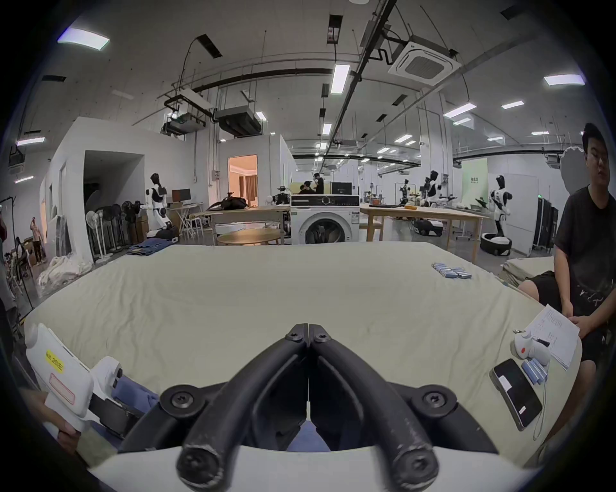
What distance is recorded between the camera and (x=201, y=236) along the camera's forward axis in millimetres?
4022

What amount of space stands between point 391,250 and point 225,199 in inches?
68.37

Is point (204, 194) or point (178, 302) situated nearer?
point (178, 302)

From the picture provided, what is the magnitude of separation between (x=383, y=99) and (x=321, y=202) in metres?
7.906

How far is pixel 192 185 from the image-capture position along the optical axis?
206.30 inches

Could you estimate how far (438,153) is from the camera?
15.950ft

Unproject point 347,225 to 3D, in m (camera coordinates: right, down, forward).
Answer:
(0.334, -0.171, 1.517)

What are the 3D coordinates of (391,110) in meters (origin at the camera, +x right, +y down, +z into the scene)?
(3.975, -6.450, 6.449)

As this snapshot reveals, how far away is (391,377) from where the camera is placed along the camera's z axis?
22.3cm

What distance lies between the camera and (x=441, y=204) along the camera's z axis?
3.518m

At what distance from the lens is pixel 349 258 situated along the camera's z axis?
31.36 inches

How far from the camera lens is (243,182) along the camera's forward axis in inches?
253.24

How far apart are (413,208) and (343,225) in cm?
74.3

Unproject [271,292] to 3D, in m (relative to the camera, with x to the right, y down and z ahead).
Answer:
(-0.105, 0.134, 0.503)

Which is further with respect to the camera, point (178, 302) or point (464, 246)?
point (464, 246)

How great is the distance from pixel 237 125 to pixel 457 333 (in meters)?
6.275

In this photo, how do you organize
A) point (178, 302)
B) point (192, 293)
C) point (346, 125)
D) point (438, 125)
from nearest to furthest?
point (178, 302) → point (192, 293) → point (438, 125) → point (346, 125)

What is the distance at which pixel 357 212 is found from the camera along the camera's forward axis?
4.844 ft

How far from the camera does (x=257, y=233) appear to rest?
1.973 meters

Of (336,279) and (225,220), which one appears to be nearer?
(336,279)

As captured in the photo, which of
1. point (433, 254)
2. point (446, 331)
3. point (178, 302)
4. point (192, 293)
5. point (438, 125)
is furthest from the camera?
point (438, 125)

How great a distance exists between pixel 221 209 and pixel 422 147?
7135 millimetres

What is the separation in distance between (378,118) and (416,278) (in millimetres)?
9733
